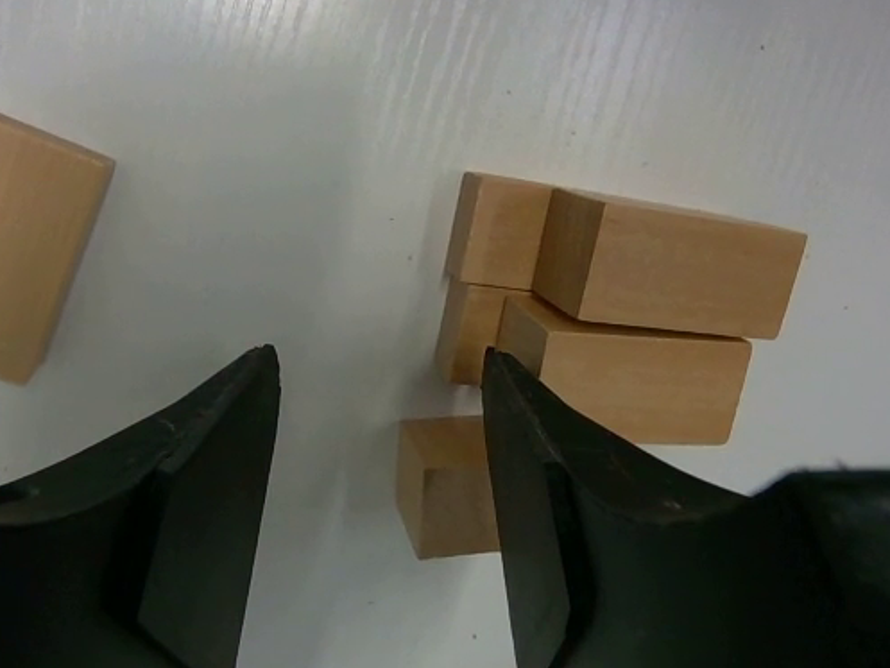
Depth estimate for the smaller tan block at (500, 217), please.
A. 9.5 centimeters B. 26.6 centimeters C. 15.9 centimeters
C
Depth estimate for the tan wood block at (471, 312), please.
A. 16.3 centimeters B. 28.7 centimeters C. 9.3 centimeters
A
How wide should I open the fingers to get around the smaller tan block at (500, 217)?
2.0 centimeters
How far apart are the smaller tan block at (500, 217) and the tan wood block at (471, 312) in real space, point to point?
2.3 centimeters
